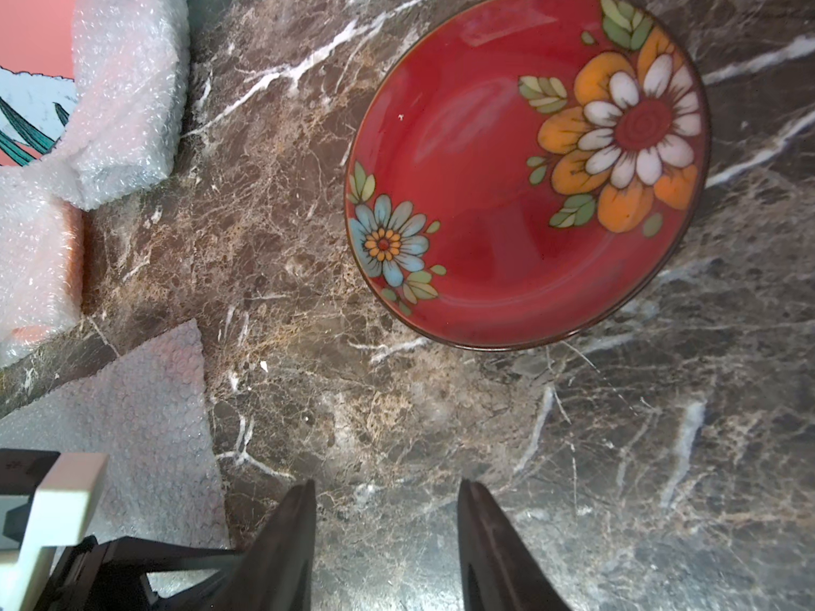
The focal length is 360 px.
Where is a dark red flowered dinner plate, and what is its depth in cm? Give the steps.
Position in the image: (526, 166)
Edge pixels: (414, 46), (638, 290)
Apparent span = sqrt((638 - 414)^2 + (290 - 46)^2) = 331 px
True span ≈ 15.9 cm
Depth = focal length * true span / apparent span = 360 * 15.9 / 331 = 17.3 cm
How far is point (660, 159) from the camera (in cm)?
14.7
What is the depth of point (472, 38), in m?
0.188
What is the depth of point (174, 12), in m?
0.285
